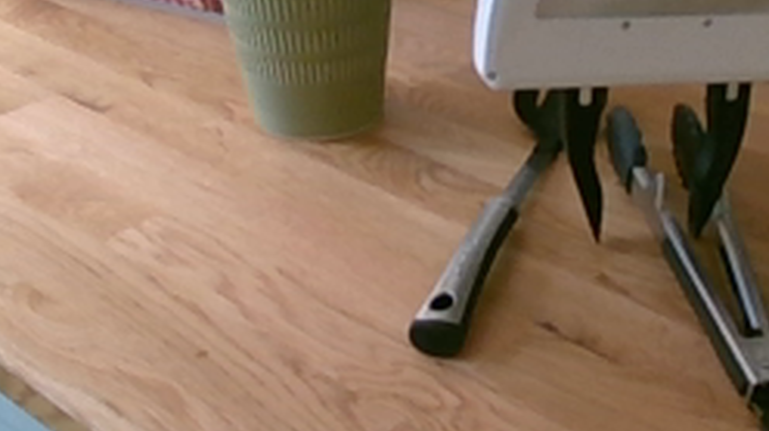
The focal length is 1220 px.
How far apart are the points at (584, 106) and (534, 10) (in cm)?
6.3
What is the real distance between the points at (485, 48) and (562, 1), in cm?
4.7
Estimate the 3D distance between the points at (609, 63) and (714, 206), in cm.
11.2
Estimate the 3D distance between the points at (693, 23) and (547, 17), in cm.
7.8
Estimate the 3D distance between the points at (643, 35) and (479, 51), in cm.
8.7
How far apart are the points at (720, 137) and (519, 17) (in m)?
0.137
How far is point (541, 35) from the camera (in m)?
0.641
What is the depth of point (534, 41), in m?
0.642
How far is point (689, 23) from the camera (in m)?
0.647
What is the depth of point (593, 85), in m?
0.664
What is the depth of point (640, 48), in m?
0.650
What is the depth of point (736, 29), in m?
0.652
